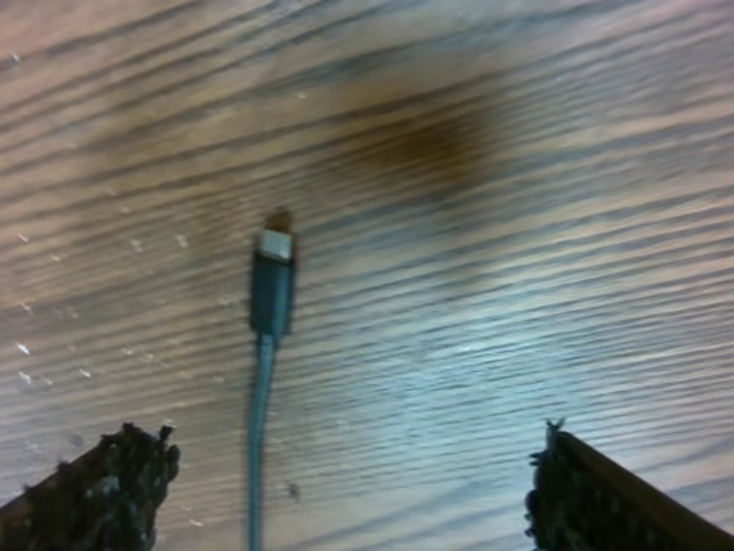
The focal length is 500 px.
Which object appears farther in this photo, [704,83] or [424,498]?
[424,498]

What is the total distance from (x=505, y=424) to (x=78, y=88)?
142 mm

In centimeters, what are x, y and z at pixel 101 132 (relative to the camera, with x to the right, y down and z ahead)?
(-6.4, -3.5, 11.8)

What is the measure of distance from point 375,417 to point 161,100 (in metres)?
0.101

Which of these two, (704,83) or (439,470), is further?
(439,470)

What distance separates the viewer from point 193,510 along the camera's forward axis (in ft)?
0.542

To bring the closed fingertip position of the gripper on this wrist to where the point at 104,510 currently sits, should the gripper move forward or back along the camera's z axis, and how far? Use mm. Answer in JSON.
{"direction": "back", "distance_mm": 24}

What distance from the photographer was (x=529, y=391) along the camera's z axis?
0.454 feet

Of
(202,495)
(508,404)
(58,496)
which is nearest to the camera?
(58,496)

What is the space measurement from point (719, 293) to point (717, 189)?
0.088ft

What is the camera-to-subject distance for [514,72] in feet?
0.354

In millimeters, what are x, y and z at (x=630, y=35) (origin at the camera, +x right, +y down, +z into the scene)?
(55, -50, 104)

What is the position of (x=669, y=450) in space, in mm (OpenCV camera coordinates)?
(86, 50, 143)

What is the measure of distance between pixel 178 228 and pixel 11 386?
0.081 meters

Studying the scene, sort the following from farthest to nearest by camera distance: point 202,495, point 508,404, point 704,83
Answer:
point 202,495 > point 508,404 > point 704,83

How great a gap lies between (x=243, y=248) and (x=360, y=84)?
0.050 m

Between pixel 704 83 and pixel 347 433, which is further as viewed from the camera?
pixel 347 433

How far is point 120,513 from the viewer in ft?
0.251

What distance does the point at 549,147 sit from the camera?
11.3 centimetres

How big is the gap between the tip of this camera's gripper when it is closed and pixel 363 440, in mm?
56

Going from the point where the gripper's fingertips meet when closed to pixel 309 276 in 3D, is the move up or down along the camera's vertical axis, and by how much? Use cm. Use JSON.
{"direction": "up", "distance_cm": 3.4}

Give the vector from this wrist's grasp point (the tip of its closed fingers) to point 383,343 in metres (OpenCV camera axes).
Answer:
(0.006, -0.016, 0.041)

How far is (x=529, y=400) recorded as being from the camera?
0.458 feet

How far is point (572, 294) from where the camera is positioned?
0.415 ft

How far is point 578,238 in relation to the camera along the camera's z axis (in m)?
0.121

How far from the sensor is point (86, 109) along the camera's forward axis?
0.117 metres

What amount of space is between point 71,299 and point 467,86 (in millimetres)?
119
